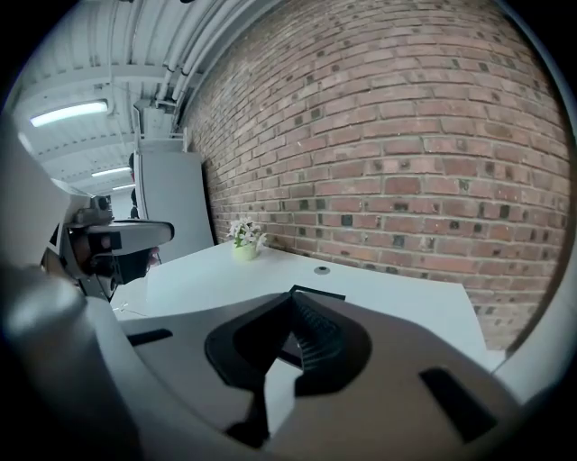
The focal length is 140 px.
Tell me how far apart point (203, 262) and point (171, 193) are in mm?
740

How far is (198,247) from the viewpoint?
107.9 cm

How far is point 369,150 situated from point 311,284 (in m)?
0.468

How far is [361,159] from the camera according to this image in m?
0.387

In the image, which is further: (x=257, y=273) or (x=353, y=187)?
(x=257, y=273)

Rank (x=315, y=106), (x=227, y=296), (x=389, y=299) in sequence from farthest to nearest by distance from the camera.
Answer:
(x=315, y=106) → (x=227, y=296) → (x=389, y=299)

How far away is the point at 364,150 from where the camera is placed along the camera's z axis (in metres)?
0.373

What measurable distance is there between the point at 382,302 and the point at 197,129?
2029mm

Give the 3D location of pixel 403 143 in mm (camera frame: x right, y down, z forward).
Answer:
(334, -249, 295)

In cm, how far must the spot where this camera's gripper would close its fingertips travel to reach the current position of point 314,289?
31.6

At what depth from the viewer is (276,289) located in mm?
396

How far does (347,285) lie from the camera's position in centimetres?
37.8

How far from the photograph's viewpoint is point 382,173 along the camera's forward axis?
0.360m

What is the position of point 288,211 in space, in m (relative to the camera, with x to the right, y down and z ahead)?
(-0.012, -0.075, 0.628)

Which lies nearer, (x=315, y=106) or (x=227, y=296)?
(x=227, y=296)

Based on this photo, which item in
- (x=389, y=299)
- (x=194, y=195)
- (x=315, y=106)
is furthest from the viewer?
(x=194, y=195)

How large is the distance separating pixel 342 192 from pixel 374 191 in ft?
0.364

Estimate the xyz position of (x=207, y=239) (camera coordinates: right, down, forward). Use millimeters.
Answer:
(-785, 121, 1150)

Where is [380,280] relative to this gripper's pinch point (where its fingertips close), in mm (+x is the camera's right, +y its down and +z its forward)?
(291, 119, 267)

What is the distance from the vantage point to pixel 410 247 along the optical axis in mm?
352

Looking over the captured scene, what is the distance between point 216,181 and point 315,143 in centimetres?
92.7

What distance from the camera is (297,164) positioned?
539mm

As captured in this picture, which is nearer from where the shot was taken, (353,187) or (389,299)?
(389,299)

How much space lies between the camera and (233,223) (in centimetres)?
66.4

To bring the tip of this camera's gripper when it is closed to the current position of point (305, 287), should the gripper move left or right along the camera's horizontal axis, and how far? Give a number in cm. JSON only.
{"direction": "right", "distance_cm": 4.9}

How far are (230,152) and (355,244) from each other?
3.107ft

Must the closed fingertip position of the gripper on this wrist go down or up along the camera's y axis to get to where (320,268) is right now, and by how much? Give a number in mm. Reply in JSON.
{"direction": "down", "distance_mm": 105}
